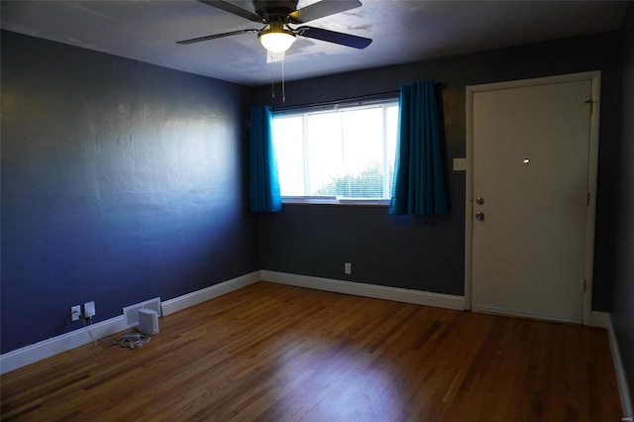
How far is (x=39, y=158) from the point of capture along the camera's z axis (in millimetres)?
2941

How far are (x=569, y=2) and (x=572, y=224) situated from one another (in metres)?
1.69

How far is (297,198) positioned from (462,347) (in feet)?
8.12

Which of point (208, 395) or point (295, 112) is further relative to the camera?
point (295, 112)

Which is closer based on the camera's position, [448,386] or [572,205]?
[448,386]

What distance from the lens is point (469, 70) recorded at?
360 centimetres

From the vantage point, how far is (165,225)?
3.88m

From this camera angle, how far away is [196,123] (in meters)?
4.16

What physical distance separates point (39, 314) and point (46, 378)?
511 mm

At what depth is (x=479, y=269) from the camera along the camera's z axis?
368 centimetres

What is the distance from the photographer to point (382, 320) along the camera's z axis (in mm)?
3574

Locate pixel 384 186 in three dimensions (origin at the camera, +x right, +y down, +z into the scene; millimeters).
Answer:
(697, -249, 4141)

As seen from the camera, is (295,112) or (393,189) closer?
(393,189)

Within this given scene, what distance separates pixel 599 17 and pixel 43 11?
3628 millimetres

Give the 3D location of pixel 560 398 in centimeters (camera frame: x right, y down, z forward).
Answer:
(138, 106, 228)

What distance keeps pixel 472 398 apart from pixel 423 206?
181 centimetres

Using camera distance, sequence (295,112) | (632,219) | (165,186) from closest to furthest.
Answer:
(632,219) < (165,186) < (295,112)

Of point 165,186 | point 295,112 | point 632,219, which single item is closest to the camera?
point 632,219

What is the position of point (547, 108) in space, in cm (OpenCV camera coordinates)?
(189, -84, 331)

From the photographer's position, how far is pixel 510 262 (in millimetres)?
3549

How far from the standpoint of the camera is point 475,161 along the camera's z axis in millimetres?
3625

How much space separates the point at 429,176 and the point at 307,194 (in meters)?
1.51

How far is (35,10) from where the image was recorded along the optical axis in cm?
246
